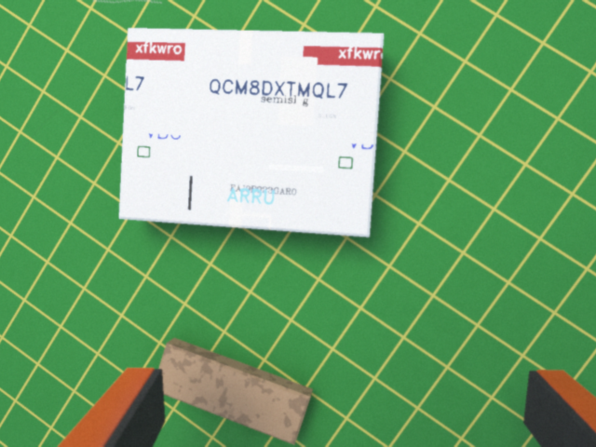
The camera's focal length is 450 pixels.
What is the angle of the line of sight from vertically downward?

Roughly 9°

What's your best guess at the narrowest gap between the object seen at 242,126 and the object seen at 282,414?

Roughly 4 cm

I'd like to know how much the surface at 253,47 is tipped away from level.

Roughly 0°

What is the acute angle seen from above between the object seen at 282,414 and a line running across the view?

Roughly 18°

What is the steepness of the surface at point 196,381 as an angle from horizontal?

Roughly 0°

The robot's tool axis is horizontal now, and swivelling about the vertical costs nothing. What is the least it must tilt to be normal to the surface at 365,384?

Roughly 90°

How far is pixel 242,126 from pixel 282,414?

Roughly 9 cm

